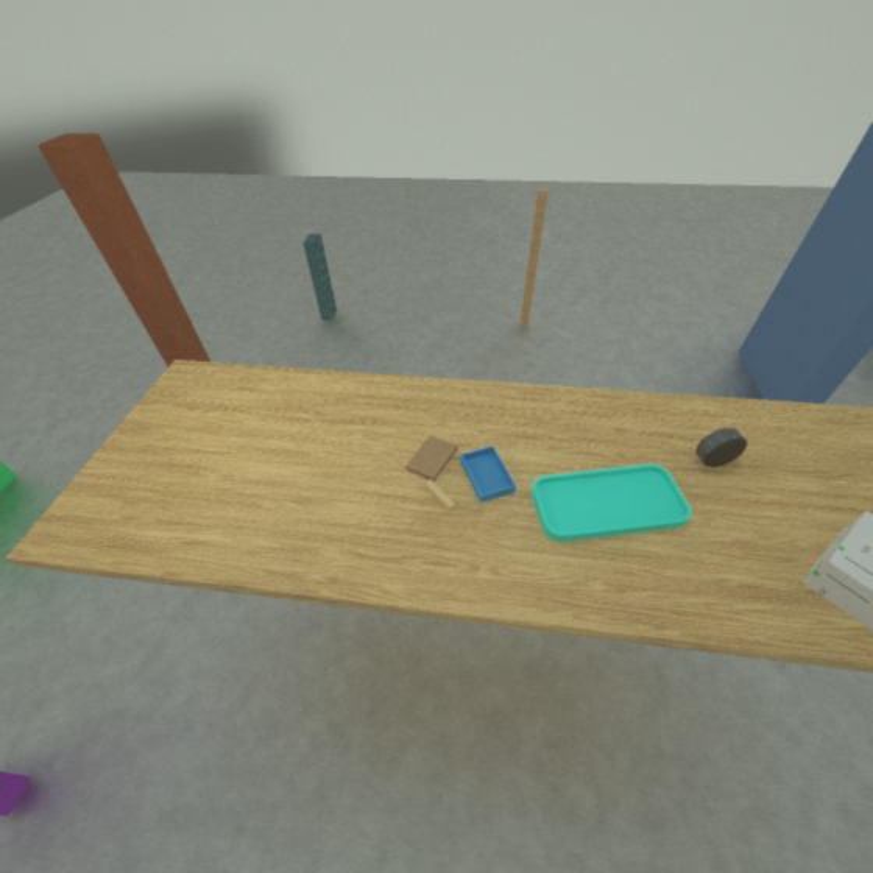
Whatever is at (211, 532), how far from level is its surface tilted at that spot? 0°
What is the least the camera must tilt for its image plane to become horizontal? 43°
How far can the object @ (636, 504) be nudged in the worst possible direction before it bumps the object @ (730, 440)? 7.4 centimetres
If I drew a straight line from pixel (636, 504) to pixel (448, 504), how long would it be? 35.3 centimetres
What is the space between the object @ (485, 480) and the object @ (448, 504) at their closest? 4.9 centimetres
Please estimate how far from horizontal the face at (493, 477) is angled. 1°
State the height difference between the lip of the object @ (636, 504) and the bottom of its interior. 1.4 centimetres
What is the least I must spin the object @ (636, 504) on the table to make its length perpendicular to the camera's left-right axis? 84°
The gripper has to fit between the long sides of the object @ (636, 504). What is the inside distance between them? 11.9 centimetres
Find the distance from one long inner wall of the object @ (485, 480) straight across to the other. 6.7 centimetres
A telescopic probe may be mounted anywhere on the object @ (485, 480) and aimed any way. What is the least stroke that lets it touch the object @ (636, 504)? 3.2 centimetres
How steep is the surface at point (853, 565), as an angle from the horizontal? 1°
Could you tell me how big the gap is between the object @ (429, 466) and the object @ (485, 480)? 2.0 centimetres
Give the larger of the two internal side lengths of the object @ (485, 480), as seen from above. 10.4 centimetres
